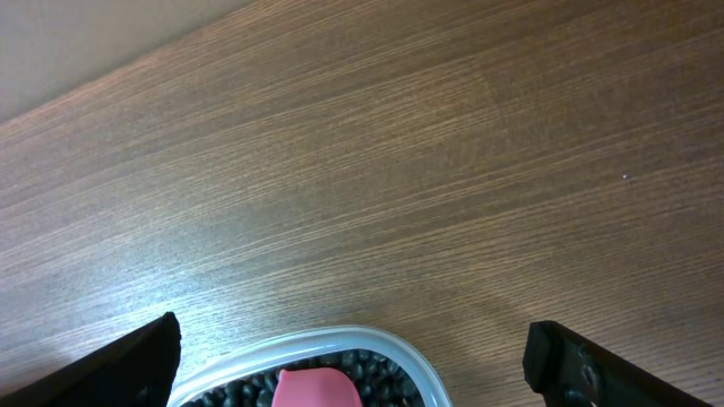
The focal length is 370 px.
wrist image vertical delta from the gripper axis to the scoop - down 4 inches
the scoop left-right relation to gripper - left
